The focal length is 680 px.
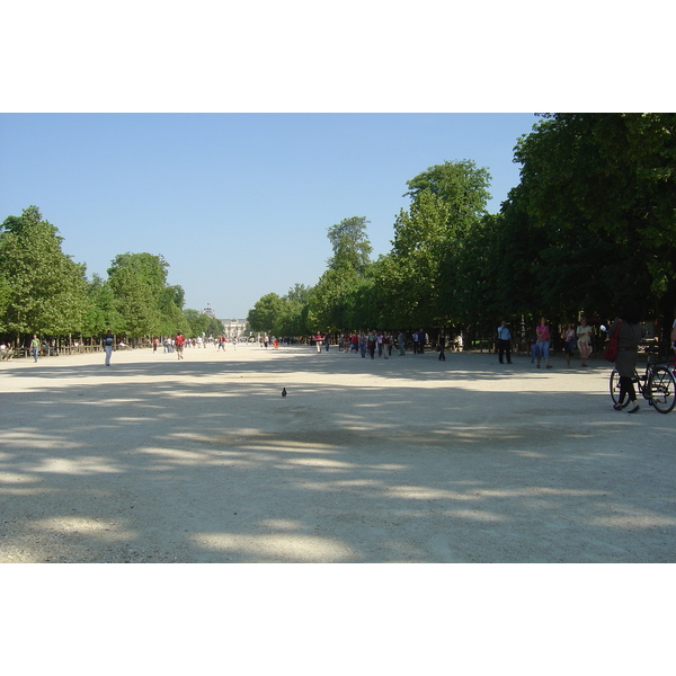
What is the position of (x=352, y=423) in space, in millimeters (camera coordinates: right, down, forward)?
(228, 1380, 10984)

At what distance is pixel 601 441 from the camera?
895 cm

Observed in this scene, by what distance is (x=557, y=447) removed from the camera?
8.48 metres

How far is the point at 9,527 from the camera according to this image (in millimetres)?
5223

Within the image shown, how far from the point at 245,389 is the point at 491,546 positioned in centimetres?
1397

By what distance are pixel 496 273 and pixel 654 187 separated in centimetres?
1854

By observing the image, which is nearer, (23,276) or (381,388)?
(381,388)

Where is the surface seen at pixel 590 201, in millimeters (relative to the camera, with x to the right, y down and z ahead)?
(8146, -4409, 21812)

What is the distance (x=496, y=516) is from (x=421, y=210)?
49.4 metres

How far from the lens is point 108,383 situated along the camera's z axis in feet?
69.4

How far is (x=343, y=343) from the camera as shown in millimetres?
69875

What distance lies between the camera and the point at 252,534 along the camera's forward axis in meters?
4.97

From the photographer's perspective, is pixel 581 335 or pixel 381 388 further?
pixel 581 335

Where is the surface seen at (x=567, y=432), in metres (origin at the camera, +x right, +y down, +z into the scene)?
(3.30, 1.35, 9.75)

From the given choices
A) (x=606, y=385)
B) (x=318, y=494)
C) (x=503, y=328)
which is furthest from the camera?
(x=503, y=328)

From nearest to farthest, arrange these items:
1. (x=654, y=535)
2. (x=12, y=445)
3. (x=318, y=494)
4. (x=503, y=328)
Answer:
1. (x=654, y=535)
2. (x=318, y=494)
3. (x=12, y=445)
4. (x=503, y=328)

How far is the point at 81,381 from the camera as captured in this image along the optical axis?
74.3ft

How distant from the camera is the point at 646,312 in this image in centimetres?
3106

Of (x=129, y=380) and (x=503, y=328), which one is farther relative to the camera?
(x=503, y=328)

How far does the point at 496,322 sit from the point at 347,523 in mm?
44131

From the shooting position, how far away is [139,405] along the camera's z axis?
14.2 metres

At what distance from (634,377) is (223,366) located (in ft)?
77.1

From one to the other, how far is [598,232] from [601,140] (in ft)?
31.0
